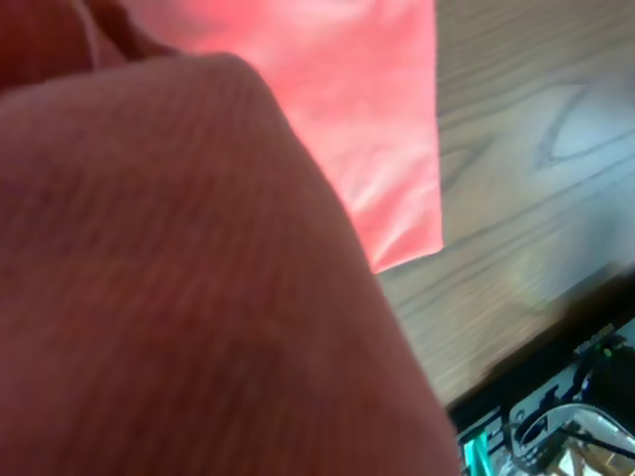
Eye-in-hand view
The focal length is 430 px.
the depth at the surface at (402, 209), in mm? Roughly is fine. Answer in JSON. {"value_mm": 253}
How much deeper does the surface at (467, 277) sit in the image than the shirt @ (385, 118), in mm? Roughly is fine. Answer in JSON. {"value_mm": 73}
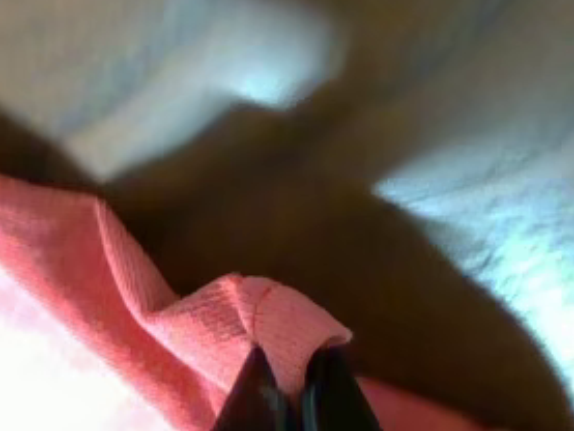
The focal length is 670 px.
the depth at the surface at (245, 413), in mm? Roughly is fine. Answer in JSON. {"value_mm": 74}
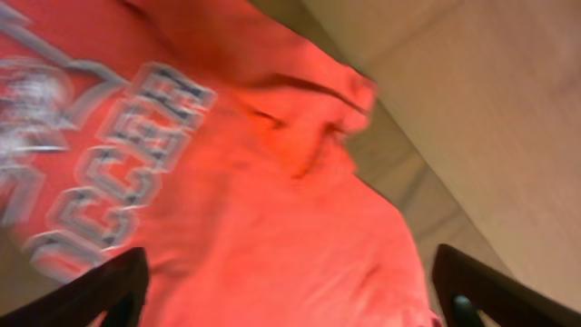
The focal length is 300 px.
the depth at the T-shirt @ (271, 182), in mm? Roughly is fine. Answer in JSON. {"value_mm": 255}
